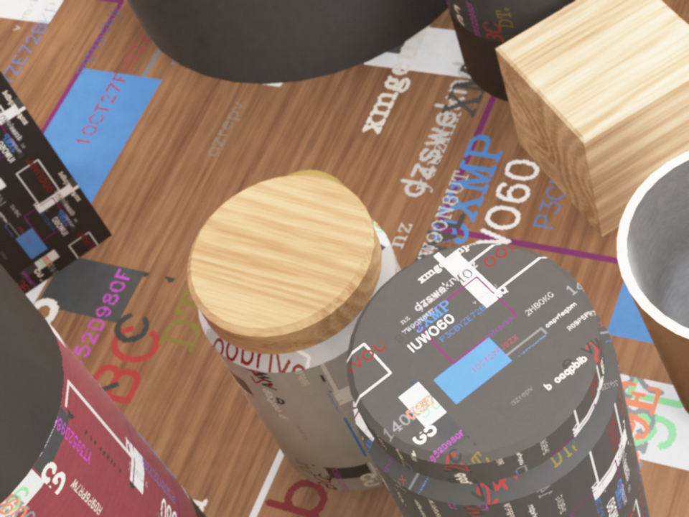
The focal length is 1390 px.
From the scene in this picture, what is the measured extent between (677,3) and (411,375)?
32.0 centimetres

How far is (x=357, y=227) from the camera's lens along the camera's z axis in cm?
45.0

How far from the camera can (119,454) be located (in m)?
0.427

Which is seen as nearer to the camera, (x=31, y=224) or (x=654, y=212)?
(x=654, y=212)

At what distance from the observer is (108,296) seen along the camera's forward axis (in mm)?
614

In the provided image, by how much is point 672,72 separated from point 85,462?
10.37 inches

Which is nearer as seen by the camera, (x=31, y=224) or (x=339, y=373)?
(x=339, y=373)

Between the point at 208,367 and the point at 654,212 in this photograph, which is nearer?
the point at 654,212

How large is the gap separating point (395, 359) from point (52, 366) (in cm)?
9.7

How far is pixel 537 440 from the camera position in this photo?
1.153 ft

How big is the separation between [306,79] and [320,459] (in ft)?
0.725

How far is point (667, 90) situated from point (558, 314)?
0.179 meters

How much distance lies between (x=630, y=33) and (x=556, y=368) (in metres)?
0.219

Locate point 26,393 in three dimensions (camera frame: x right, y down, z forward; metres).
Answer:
(-0.086, 0.036, 0.374)

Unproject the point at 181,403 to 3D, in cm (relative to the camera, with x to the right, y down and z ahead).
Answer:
(-6.7, 5.9, 57.1)

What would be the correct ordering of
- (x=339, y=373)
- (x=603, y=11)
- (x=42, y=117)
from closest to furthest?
(x=339, y=373), (x=603, y=11), (x=42, y=117)

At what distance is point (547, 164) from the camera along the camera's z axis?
0.577 m

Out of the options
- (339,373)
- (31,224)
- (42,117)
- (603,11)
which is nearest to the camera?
(339,373)

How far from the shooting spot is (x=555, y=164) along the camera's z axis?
56.7 cm

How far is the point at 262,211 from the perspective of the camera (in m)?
0.465

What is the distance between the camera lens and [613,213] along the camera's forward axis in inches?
21.83

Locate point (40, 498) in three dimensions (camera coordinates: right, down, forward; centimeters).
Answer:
(-8.5, 6.7, 38.9)

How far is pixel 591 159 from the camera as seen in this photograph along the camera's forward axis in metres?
0.523
